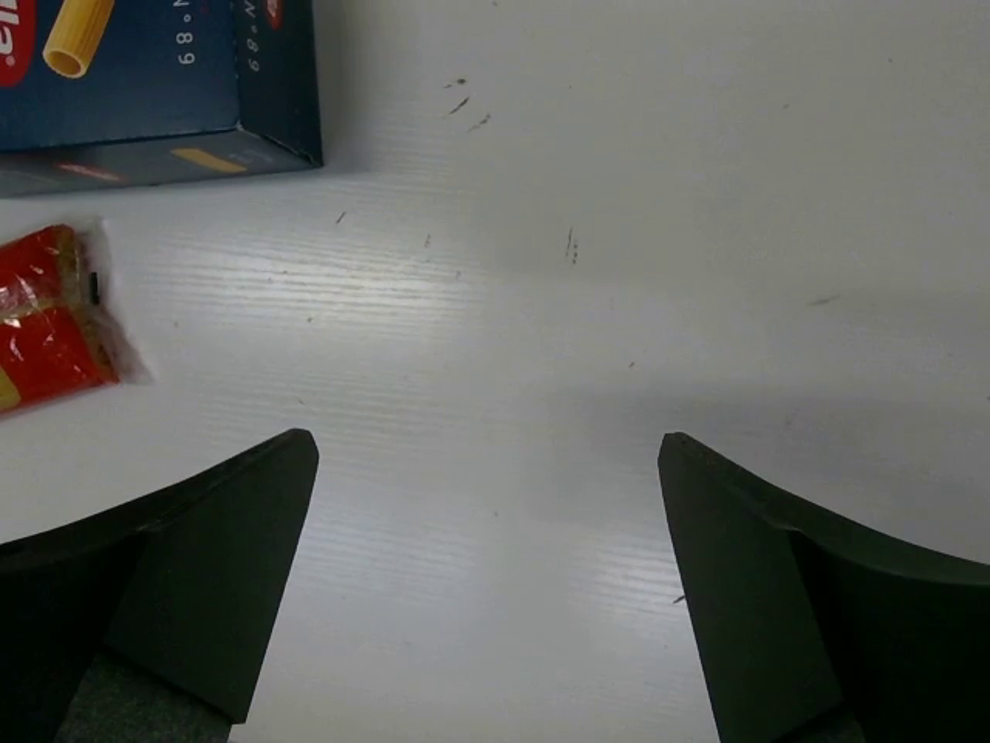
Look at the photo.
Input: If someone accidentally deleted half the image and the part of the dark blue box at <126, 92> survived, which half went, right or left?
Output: right
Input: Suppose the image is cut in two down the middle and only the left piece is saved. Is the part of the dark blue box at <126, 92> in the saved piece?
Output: yes
